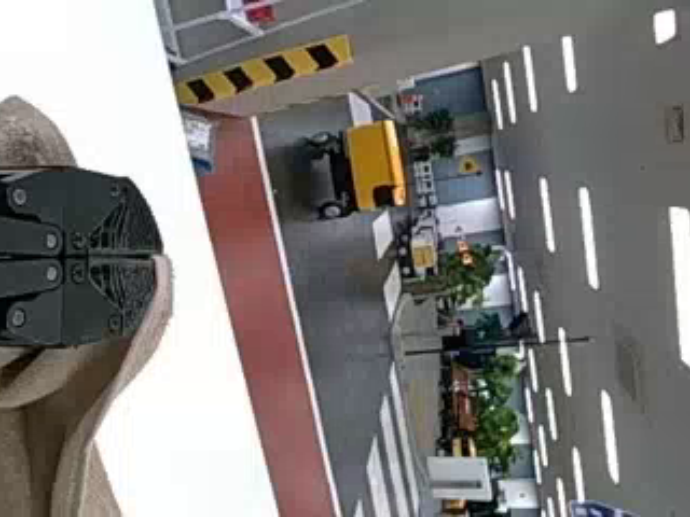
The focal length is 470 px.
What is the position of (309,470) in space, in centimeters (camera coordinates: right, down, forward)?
(-23.4, 138.0, 301.8)

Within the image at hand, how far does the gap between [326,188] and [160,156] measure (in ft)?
13.40

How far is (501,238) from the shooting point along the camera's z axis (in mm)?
10398

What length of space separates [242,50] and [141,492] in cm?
186.7

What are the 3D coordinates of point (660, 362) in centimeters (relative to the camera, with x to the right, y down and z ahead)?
(279.6, 93.0, 428.6)

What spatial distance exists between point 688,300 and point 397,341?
3785 mm

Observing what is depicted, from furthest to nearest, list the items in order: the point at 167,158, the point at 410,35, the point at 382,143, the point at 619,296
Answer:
the point at 619,296 → the point at 382,143 → the point at 410,35 → the point at 167,158

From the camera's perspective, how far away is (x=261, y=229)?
282.8 cm

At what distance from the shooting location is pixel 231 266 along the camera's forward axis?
2.37 meters

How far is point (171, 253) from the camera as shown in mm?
495

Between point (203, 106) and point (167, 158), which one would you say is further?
point (203, 106)

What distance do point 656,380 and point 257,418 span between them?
154.43 inches

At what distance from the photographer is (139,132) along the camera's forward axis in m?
0.47

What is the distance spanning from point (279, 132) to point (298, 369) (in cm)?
169.8

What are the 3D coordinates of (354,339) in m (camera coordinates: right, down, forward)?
(0.091, 0.817, 4.739)

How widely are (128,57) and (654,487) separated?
610.7cm

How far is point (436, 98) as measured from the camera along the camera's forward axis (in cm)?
1062.6

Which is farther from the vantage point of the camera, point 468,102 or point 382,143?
point 468,102

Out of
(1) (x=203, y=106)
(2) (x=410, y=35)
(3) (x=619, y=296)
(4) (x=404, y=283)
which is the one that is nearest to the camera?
(2) (x=410, y=35)

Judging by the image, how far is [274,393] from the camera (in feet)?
8.74

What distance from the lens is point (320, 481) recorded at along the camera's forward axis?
10.388 feet

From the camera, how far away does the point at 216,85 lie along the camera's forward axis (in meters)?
2.01

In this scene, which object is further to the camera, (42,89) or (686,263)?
(686,263)
